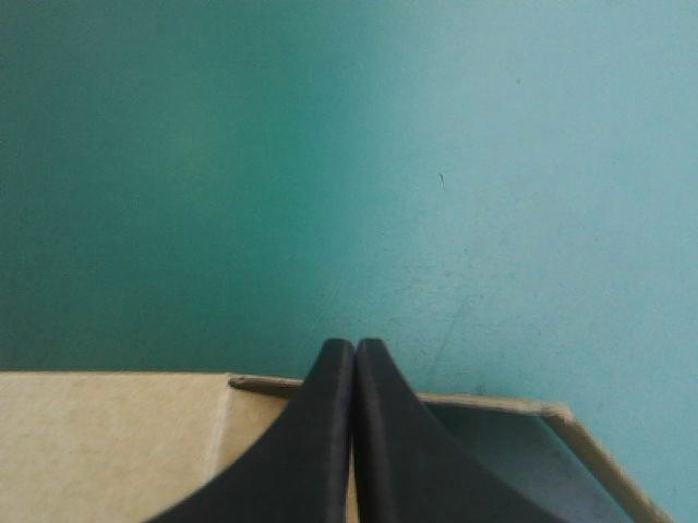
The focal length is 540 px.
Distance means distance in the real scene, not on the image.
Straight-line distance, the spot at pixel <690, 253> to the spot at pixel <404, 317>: 18.0 cm.
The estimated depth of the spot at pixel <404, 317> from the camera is 36.1 cm.
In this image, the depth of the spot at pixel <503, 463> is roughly 32.4 cm.
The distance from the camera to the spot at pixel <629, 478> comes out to 29.8 cm.
